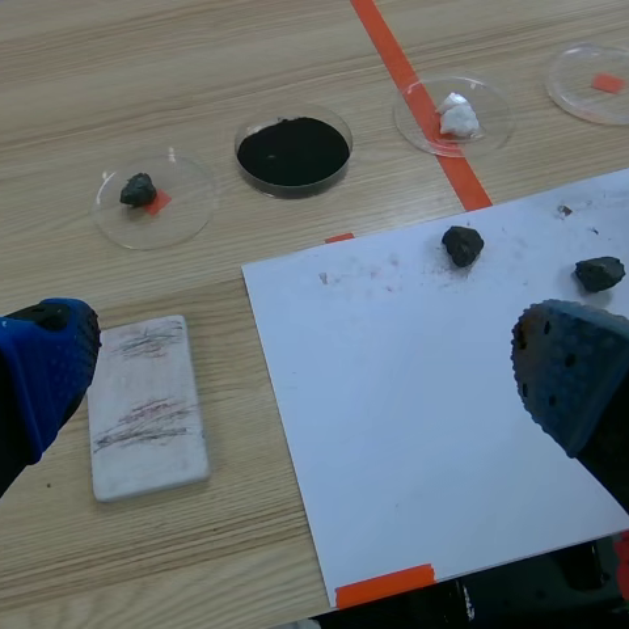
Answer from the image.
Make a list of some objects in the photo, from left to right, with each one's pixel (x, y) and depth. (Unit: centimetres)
- dark grey rock: [140, 190]; 36.9 cm
- orange tape strip: [161, 198]; 38.4 cm
- clear petri dish: [188, 197]; 38.3 cm
- black powder: [302, 151]; 39.4 cm
- clear petri dish: [330, 152]; 39.1 cm
- clear petri dish: [416, 118]; 40.6 cm
- orange tape strip: [422, 575]; 25.4 cm
- orange tape strip: [459, 172]; 37.7 cm
- white rock: [459, 119]; 38.5 cm
- dark grey rock: [463, 244]; 32.7 cm
- dark grey rock: [598, 274]; 31.2 cm

